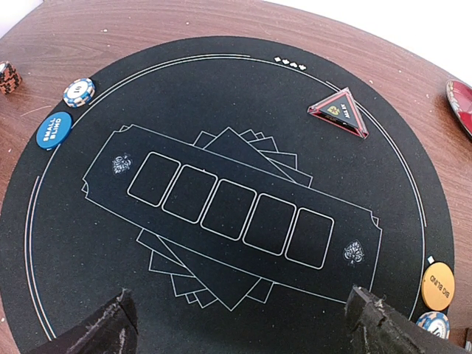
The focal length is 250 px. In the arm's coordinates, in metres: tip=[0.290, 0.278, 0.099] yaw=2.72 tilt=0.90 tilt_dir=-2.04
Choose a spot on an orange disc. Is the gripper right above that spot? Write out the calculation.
Orange disc: pixel (438, 285)
Going straight down, the gripper lands at: (237, 303)
Gap right in the picture ≈ 0.194 m
Gap up in the picture ≈ -0.012 m (measured in the arm's xy plane; from this camera angle, the point appears above the landing spot)
Picture right, in the arm's axes = (cos(yaw), sin(yaw)) = (cos(2.72), sin(2.72)) = (-0.912, 0.409)
Picture up, in the arm's axes = (-sin(yaw), cos(yaw)) = (-0.409, -0.912)
Move = gap right · picture right + gap up · picture up = 0.194 · (-0.912, 0.409) + (-0.012) · (-0.409, -0.912) = (-0.172, 0.090) m
Target = tip + move = (0.290, 0.278) + (-0.172, 0.090) = (0.118, 0.368) m
Distance to move = √((-0.172)² + 0.090²) = 0.194 m
Lined up (within 0.02 m)? 0.194 ≥ 0.02, so no
